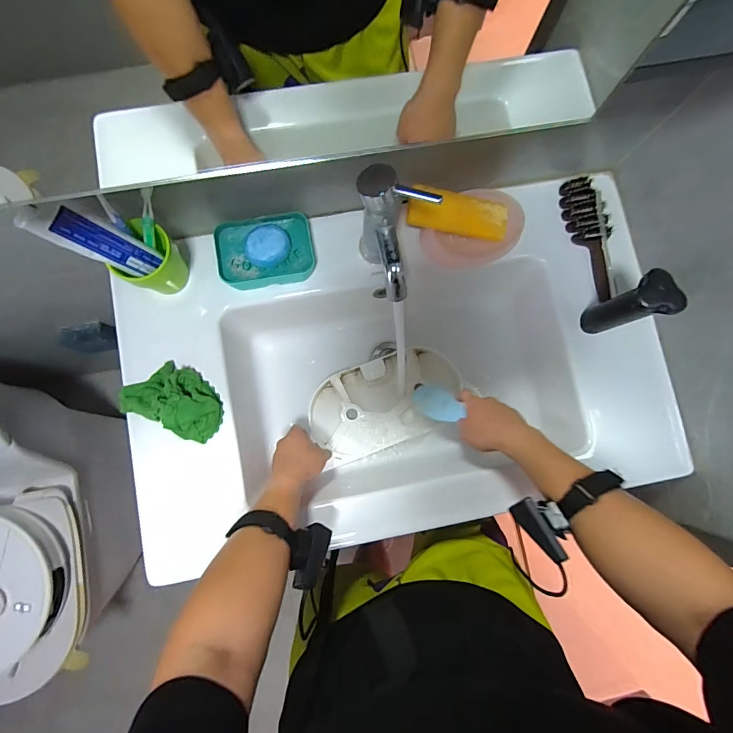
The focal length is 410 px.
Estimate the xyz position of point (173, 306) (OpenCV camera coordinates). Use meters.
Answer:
(-0.286, -0.089, 0.601)

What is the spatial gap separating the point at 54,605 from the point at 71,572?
0.221 ft

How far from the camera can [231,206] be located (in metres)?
0.588

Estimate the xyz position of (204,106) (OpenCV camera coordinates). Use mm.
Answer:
(-216, -347, 542)

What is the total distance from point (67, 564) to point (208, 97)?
0.965m

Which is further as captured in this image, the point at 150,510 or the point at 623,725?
the point at 150,510

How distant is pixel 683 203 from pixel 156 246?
0.690 meters

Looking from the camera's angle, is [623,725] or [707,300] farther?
[707,300]

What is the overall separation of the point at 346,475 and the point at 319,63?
0.692m

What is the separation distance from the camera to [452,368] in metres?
0.710

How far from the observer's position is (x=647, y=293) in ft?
1.563

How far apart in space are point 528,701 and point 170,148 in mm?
834

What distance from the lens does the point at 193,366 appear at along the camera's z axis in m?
0.597

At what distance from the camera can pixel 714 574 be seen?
0.337m

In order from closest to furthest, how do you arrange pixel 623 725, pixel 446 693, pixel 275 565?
pixel 623 725, pixel 446 693, pixel 275 565

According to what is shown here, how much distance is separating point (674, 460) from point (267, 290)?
66.0 cm

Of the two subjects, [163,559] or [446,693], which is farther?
[163,559]

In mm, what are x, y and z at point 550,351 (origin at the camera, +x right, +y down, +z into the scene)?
(291, -23, 643)

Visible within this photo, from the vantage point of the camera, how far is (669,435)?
59.6 cm

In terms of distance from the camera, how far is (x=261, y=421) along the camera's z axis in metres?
0.686

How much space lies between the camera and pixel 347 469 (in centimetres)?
68.3

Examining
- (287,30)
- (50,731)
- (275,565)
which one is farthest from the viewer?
(50,731)

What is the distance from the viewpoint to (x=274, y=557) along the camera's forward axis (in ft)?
1.397
